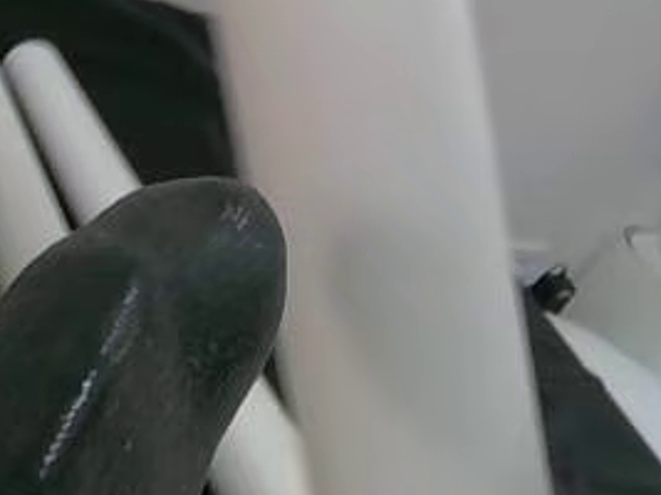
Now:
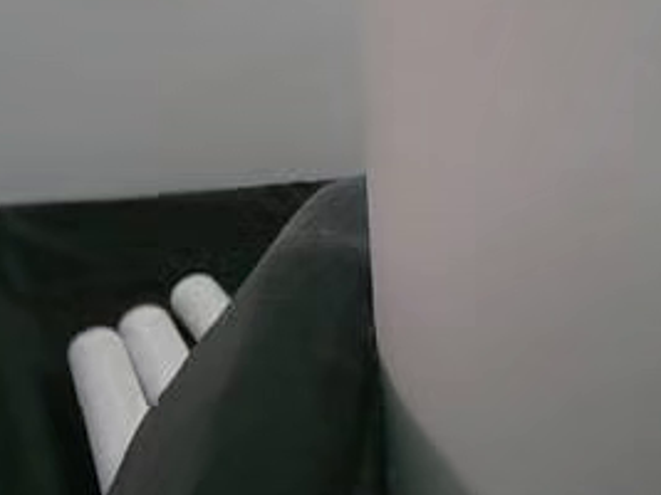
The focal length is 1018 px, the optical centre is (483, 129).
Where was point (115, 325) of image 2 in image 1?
out of view
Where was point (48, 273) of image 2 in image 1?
out of view
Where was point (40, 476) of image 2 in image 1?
out of view
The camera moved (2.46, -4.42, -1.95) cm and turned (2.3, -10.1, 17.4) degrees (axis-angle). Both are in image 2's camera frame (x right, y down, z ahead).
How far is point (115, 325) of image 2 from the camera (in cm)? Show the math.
In image 1: out of view, so can't triangulate
Depth ≈ 48.3 cm
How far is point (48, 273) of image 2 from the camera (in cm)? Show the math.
In image 1: out of view, so can't triangulate
Depth ≈ 51.1 cm
